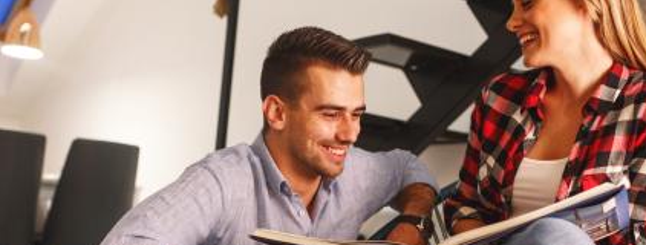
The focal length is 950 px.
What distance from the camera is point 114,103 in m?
5.73

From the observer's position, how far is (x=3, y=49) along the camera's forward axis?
4852 millimetres

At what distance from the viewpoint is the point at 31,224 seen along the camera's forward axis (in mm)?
3767

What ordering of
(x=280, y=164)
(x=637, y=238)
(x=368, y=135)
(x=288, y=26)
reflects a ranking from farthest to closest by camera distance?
(x=288, y=26) → (x=368, y=135) → (x=280, y=164) → (x=637, y=238)

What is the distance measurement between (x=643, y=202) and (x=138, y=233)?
0.69m

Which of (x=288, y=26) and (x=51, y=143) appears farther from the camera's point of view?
(x=51, y=143)

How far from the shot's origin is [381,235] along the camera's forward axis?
171 centimetres

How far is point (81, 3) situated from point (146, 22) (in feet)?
2.44

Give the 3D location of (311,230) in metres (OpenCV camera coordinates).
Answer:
(-0.02, 0.18, 1.62)

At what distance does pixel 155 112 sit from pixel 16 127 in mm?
2017

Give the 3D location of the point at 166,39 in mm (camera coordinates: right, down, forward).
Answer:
(-863, -459, 5173)

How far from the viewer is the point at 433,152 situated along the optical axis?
3244mm

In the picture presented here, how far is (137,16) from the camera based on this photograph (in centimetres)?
559

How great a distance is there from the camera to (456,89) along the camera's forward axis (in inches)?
109

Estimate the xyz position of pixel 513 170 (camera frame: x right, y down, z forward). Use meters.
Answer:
(0.29, 0.07, 1.49)

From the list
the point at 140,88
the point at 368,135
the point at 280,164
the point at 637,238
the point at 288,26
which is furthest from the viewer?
the point at 140,88

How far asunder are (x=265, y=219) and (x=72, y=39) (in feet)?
16.4

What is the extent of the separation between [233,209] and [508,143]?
1.46 feet

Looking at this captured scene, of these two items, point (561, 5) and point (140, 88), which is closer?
point (561, 5)

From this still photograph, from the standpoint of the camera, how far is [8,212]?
367cm

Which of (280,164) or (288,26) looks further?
(288,26)

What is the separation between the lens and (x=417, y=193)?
166 cm

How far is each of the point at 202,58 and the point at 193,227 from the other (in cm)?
343
